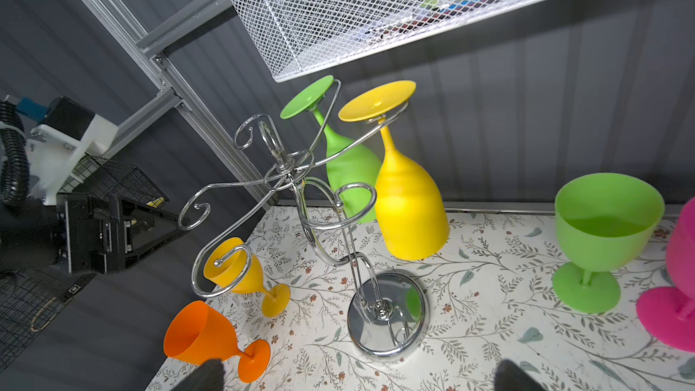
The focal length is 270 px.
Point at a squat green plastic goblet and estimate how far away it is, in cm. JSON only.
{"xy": [608, 206], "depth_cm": 31.4}
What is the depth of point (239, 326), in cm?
61.3
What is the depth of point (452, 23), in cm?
24.8
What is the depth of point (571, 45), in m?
0.331
